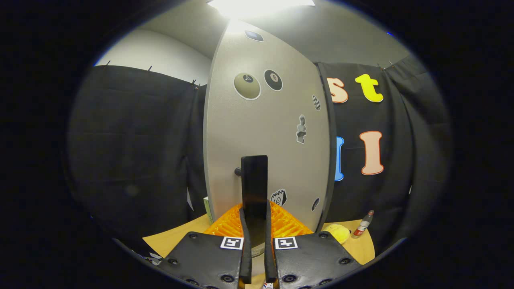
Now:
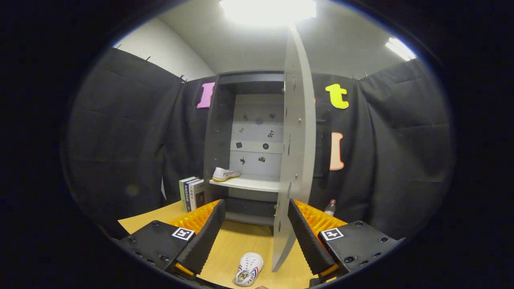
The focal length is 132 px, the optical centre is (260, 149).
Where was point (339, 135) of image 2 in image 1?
[378, 134]
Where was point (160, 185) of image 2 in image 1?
[186, 197]
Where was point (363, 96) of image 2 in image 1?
[395, 87]
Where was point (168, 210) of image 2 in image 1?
[195, 224]
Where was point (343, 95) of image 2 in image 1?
[375, 87]
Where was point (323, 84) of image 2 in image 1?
[351, 74]
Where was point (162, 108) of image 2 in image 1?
[177, 118]
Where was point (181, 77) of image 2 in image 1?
[193, 82]
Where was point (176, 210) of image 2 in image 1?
[203, 224]
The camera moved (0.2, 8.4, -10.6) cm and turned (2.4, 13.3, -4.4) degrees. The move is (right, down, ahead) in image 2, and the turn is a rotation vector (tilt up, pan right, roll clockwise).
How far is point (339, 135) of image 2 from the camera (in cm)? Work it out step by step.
Match in image 1: (378, 134)
Lens distortion: too large to triangulate
Depth ≈ 76.3 cm
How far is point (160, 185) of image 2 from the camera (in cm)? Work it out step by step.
Match in image 1: (186, 197)
Lens distortion: too large to triangulate
Depth ≈ 78.6 cm
